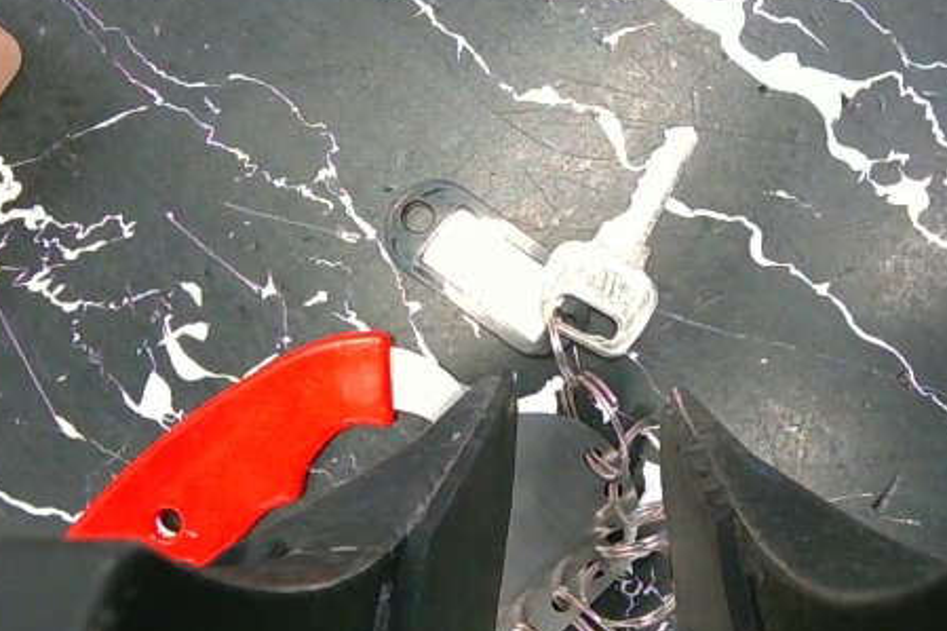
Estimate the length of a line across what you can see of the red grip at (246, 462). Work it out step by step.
True size ≈ 2.6 cm
Edge pixels: (204, 404), (277, 505)
Apparent size = √((277 - 204)² + (505 - 404)²) = 125 px
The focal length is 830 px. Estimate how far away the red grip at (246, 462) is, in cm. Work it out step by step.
Distance from the camera = focal length · true size / apparent size = 830 · 2.6 / 125 = 17.3 cm
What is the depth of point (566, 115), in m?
0.181
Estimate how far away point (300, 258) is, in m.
0.178
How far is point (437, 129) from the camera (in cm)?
17.9
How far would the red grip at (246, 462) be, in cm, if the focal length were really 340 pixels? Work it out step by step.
Distance from the camera = focal length · true size / apparent size = 340 · 2.6 / 125 = 7.1 cm
